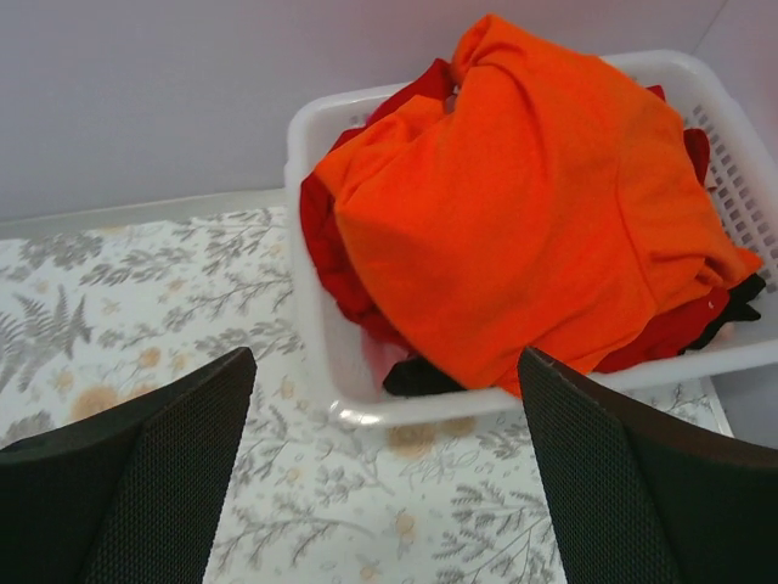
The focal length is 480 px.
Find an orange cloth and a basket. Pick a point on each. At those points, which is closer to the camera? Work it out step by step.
Orange cloth: pixel (539, 215), depth ~ 24.9 cm
Basket: pixel (744, 173), depth ~ 34.9 cm
Depths: 24.9 < 34.9
Answer: orange cloth
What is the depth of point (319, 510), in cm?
35.9
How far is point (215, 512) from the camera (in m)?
0.118
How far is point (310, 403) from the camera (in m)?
0.391
